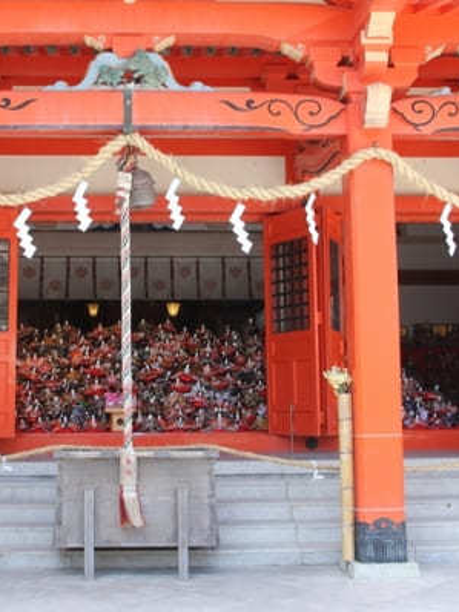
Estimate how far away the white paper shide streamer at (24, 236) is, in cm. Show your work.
Edges: (23, 208), (30, 258)
Actual size ~ 38.0 cm
Size in pixels = sqrt((30 - 23)**2 + (258 - 208)**2) = 50 px
Focal length ~ 930 px
Depth = focal length * actual size / size in pixels = 930 * 38.0 / 50 = 706.8 cm
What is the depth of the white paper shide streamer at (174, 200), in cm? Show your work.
Edges: (171, 180), (177, 230)
Actual size ~ 36.0 cm
Size in pixels = sqrt((177 - 171)**2 + (230 - 180)**2) = 50 px
Depth = focal length * actual size / size in pixels = 930 * 36.0 / 50 = 669.6 cm
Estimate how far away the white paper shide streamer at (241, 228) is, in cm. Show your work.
Edges: (237, 203), (246, 254)
Actual size ~ 38.5 cm
Size in pixels = sqrt((246 - 237)**2 + (254 - 203)**2) = 52 px
Depth = focal length * actual size / size in pixels = 930 * 38.5 / 52 = 688.6 cm
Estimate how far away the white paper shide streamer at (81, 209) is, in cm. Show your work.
Edges: (79, 183), (85, 232)
Actual size ~ 35.4 cm
Size in pixels = sqrt((85 - 79)**2 + (232 - 183)**2) = 49 px
Depth = focal length * actual size / size in pixels = 930 * 35.4 / 49 = 671.9 cm
